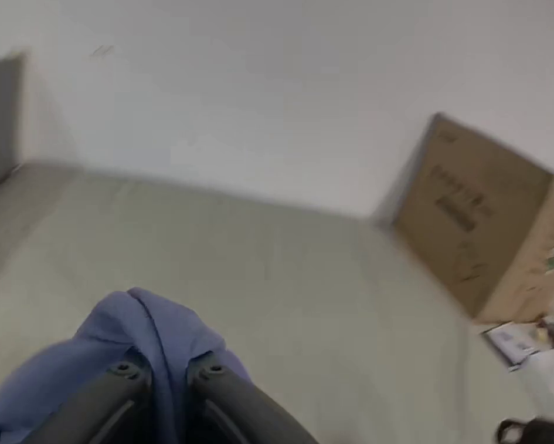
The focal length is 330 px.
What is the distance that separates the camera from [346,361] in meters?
0.649

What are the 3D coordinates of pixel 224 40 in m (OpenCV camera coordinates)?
(-0.134, -0.568, 0.941)

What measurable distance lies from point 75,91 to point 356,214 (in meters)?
1.160

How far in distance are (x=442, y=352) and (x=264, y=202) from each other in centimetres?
77.4

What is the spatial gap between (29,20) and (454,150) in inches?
61.19

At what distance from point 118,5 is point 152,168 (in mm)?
562

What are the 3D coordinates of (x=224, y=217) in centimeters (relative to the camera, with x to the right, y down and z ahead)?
(-16.1, -1.5, 102.8)

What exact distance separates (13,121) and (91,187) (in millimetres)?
337

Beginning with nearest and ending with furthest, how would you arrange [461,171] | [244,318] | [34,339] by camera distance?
1. [34,339]
2. [244,318]
3. [461,171]

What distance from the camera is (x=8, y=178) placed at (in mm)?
787

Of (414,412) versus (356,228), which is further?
(356,228)

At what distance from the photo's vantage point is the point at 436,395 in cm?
63.1

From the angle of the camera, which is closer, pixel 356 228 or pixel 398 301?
pixel 398 301

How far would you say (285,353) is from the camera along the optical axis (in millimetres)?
615

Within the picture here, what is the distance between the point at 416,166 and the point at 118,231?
3.861ft

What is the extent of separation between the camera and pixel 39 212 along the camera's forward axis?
2.341 ft

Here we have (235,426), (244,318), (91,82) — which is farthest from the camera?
(91,82)

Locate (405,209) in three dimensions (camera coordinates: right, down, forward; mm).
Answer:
(561, -48, 1401)

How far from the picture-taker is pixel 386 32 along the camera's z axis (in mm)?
1052

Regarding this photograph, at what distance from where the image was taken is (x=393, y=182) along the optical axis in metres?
1.360

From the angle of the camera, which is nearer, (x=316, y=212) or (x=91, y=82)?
(x=91, y=82)

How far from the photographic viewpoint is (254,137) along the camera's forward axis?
112.2cm

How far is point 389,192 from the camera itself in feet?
4.518
